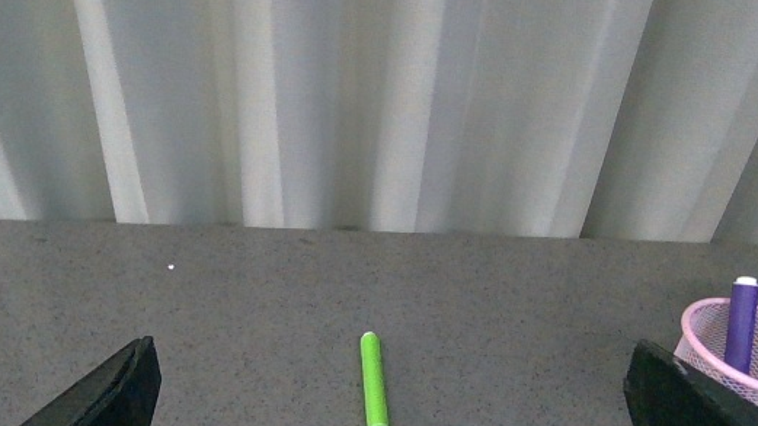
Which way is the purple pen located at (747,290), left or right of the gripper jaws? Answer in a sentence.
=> The side of the gripper that the purple pen located at (747,290) is on is the right.
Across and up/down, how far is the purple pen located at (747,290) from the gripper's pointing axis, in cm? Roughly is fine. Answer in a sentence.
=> The alignment correction needed for the purple pen located at (747,290) in the gripper's frame is 28 cm to the right and 16 cm down.
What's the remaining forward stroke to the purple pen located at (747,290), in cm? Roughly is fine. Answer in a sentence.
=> The gripper's remaining advance to be level with the purple pen located at (747,290) is 25 cm.
